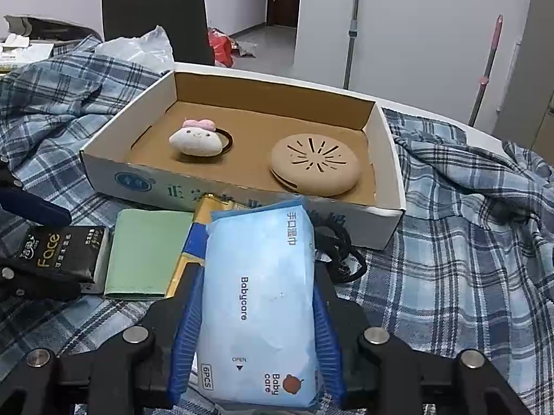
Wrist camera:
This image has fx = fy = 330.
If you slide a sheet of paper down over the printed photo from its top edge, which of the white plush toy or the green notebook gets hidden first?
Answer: the white plush toy
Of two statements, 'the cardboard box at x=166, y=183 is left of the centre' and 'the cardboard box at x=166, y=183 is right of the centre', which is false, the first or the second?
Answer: the second
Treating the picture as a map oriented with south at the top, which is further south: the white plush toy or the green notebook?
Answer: the white plush toy
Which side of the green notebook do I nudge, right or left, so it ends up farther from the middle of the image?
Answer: right
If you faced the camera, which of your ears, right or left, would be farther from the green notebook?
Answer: left
